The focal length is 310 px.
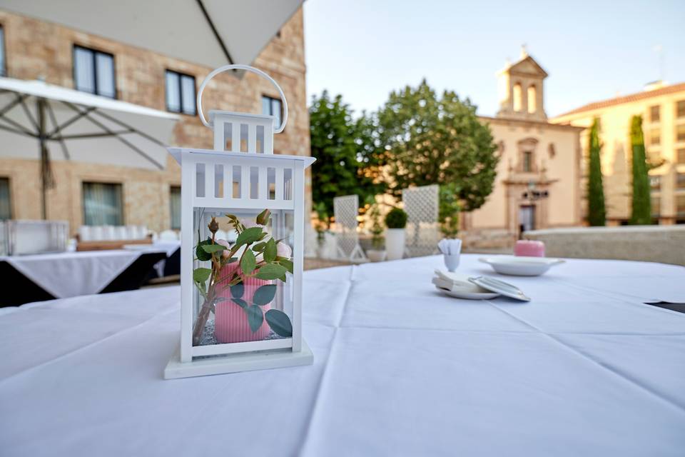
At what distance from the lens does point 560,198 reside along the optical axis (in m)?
14.0

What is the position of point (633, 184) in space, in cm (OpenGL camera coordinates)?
(1298, 196, -1395)

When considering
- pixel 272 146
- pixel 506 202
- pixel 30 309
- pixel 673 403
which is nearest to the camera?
pixel 673 403

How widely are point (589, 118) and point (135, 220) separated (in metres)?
22.2

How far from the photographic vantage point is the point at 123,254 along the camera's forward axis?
6.57 feet

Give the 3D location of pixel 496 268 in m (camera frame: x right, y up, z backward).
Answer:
(0.52, -0.13, -1.06)

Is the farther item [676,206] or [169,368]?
[676,206]

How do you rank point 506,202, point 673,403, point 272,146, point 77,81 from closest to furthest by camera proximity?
point 673,403, point 272,146, point 77,81, point 506,202

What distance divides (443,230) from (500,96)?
11.1 m

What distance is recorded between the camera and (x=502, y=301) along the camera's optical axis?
2.43 feet

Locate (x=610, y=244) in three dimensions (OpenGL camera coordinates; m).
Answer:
(2.72, -0.16, -3.17)

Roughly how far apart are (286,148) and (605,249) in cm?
583

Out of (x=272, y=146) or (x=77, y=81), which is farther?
(x=77, y=81)

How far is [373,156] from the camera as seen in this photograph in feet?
32.1

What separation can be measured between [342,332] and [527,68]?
55.8 feet

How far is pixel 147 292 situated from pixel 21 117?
3.26 meters

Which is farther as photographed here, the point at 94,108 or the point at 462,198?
the point at 462,198

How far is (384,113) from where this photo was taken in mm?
9781

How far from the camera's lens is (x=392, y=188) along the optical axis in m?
9.91

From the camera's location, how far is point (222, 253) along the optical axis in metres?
0.42

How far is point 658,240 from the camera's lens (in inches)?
116

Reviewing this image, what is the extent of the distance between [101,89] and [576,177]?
669 inches

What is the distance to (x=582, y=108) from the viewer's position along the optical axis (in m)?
18.4
